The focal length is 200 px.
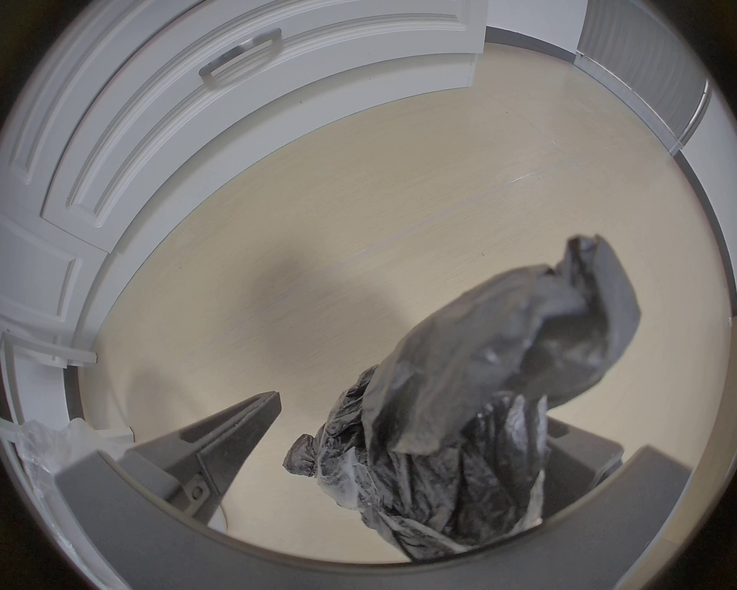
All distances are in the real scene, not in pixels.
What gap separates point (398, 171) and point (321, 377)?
0.795 feet

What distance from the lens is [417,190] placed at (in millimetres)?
206

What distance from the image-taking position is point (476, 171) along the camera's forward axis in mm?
204

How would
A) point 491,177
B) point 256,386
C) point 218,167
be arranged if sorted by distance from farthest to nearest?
point 218,167
point 491,177
point 256,386

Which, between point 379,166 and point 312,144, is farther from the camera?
point 312,144

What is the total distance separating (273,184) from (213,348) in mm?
230

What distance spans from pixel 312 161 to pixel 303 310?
21.1cm

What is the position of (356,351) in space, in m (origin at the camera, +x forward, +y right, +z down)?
(0.173, -0.010, 0.050)

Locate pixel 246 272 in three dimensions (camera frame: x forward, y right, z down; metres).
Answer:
(0.212, -0.144, -0.027)

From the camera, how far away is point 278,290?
7.86 inches

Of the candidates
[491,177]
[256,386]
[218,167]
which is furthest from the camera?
[218,167]

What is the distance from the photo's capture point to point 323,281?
0.638 feet

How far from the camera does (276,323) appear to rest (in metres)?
0.19

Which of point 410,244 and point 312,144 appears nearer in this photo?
point 410,244

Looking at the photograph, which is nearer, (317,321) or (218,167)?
(317,321)

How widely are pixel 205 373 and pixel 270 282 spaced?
0.14m

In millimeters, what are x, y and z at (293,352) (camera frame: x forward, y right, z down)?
(182, -72, 55)

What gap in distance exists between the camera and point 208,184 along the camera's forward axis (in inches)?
9.82

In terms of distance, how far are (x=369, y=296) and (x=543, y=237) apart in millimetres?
206

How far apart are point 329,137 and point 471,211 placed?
23.6cm

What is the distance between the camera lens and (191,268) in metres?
0.23

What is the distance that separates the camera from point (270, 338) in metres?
0.19

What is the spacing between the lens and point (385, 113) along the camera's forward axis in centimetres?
25.5
